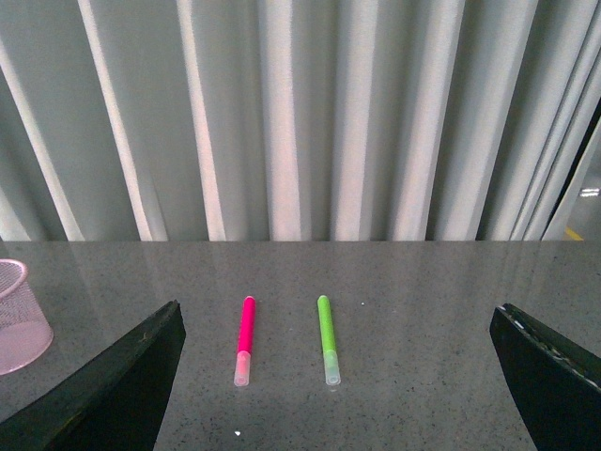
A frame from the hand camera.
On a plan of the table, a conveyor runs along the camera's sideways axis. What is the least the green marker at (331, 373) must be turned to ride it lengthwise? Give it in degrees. Around 88°
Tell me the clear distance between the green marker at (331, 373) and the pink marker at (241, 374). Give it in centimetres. Around 8.2 cm
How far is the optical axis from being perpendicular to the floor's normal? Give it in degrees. Around 28°
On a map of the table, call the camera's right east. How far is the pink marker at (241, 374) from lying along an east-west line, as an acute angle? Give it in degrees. Around 88°
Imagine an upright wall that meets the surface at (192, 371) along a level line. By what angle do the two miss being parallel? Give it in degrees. Around 90°
